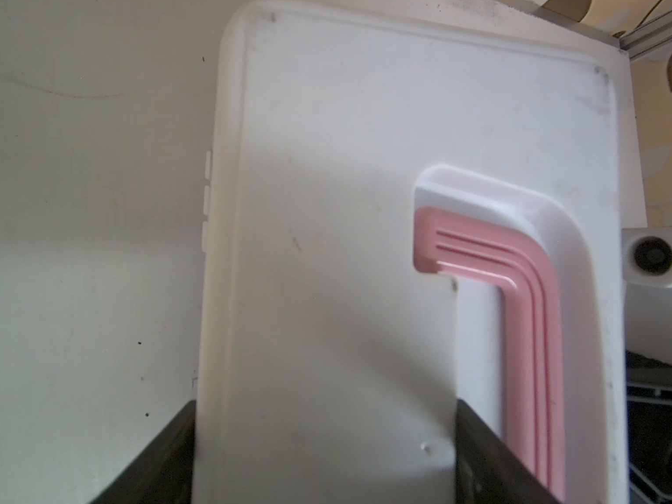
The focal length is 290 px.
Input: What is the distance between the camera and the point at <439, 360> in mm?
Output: 86 mm
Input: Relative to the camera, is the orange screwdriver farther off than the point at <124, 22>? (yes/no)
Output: I can't find the orange screwdriver in this picture.
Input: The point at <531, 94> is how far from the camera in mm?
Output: 100 mm
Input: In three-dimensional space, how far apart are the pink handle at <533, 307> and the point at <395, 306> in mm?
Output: 54 mm
